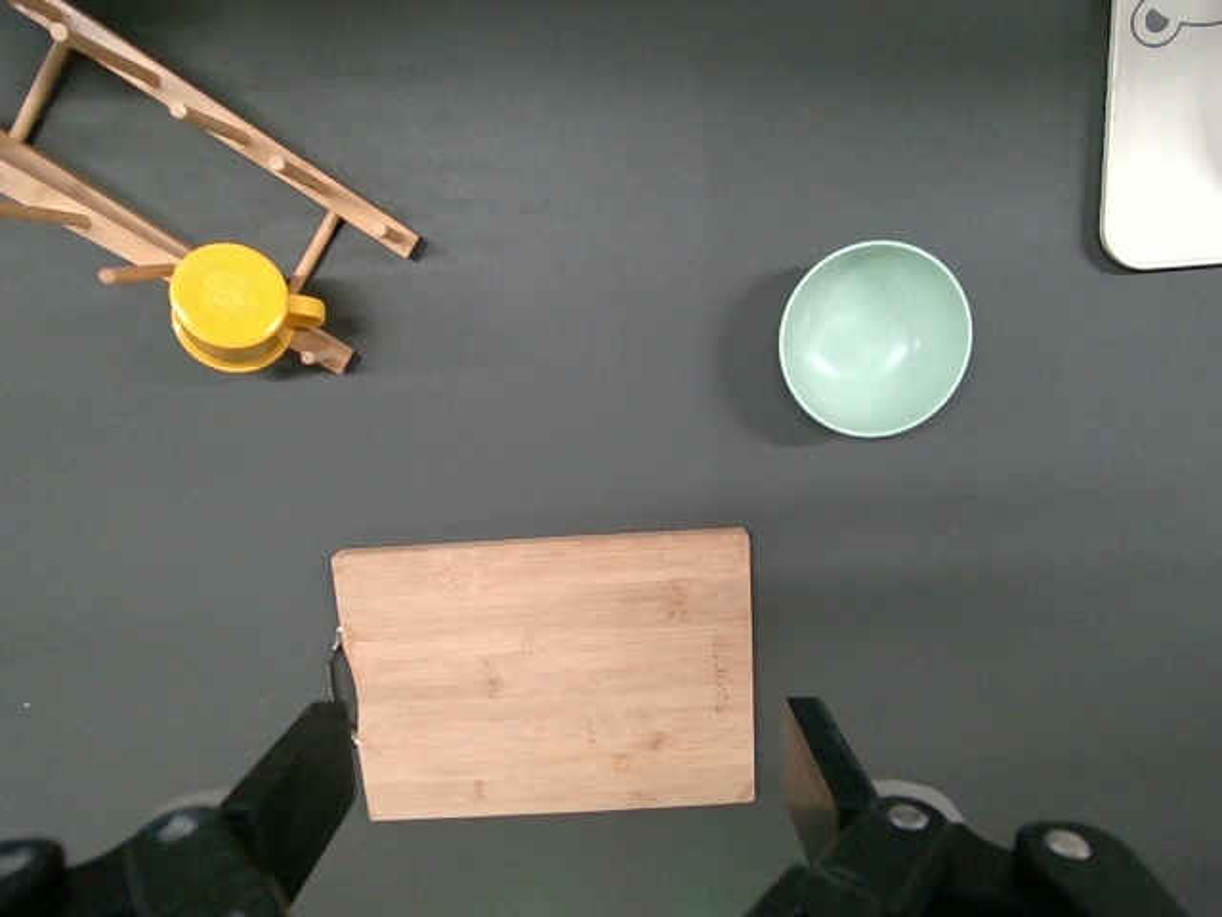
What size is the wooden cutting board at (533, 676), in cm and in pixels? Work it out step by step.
Real size ≈ 32.4 cm
Opposite edges: (356, 685), (751, 665)
Apparent size = √((751 − 356)² + (685 − 665)²) = 396 px
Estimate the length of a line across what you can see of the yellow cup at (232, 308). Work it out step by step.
Real size ≈ 8.6 cm
Opposite edges: (177, 265), (285, 350)
Apparent size = √((285 − 177)² + (350 − 265)²) = 137 px
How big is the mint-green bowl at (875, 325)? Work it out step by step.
Real size ≈ 13.6 cm
Opposite edges: (875, 241), (875, 436)
Apparent size = 436 − 241 = 195 px
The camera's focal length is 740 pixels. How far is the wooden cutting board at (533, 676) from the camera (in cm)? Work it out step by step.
Distance = focal length × real size ÷ apparent size = 740 × 32.4 ÷ 396 = 60.5 cm
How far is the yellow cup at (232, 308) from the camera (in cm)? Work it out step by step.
Distance = focal length × real size ÷ apparent size = 740 × 8.6 ÷ 137 = 46.5 cm
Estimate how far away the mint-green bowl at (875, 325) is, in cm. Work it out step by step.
Distance = focal length × real size ÷ apparent size = 740 × 13.6 ÷ 195 = 51.6 cm
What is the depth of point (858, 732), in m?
0.627
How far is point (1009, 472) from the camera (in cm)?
58.5
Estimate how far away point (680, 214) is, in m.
0.548
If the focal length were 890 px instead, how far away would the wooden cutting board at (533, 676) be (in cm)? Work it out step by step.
Distance = focal length × real size ÷ apparent size = 890 × 32.4 ÷ 396 = 72.8 cm
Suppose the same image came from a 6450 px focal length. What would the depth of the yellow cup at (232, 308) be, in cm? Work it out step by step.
Distance = focal length × real size ÷ apparent size = 6450 × 8.6 ÷ 137 = 404.9 cm
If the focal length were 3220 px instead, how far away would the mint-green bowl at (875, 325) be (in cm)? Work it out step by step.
Distance = focal length × real size ÷ apparent size = 3220 × 13.6 ÷ 195 = 224.6 cm
